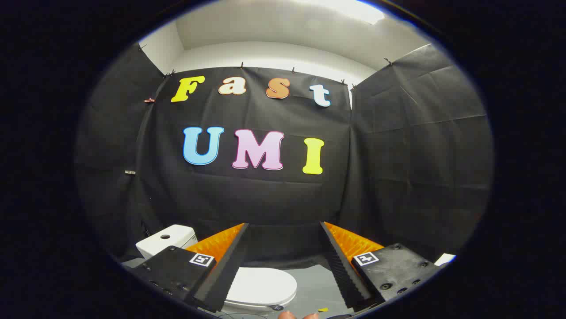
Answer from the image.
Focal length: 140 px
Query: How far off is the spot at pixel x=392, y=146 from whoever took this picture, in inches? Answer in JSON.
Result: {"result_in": 29.2}
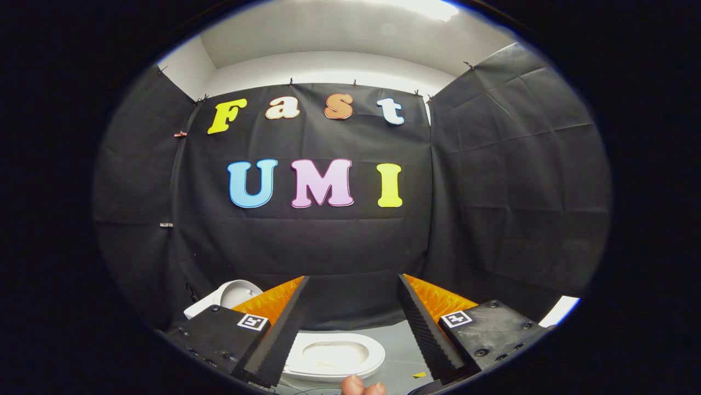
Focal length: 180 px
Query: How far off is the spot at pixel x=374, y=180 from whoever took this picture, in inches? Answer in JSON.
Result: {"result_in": 42.0}
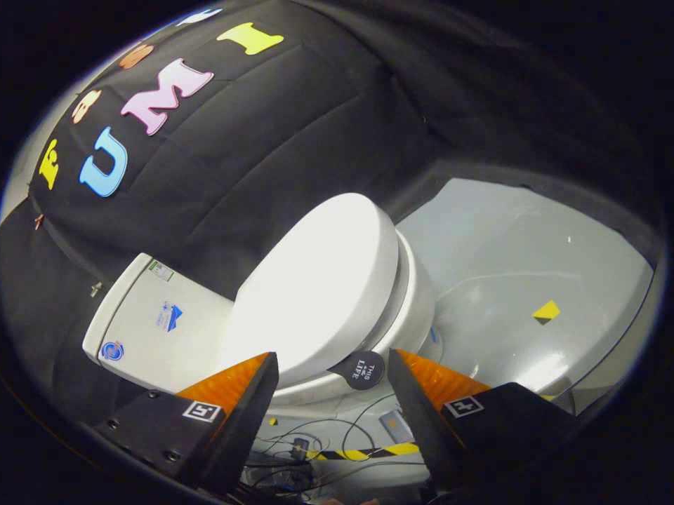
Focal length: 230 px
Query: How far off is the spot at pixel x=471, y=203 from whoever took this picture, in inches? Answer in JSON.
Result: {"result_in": 30.0}
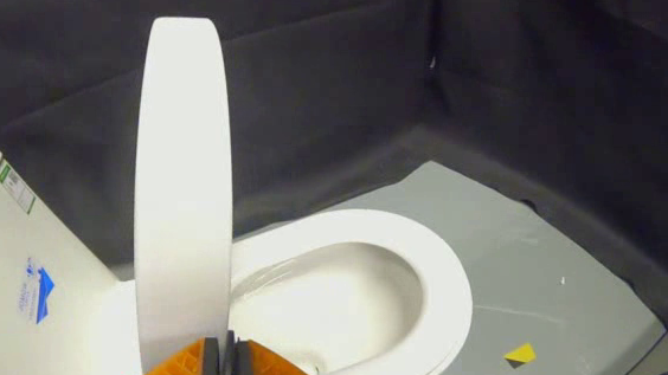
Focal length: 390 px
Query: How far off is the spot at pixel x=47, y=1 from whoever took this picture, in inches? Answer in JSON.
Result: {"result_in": 19.8}
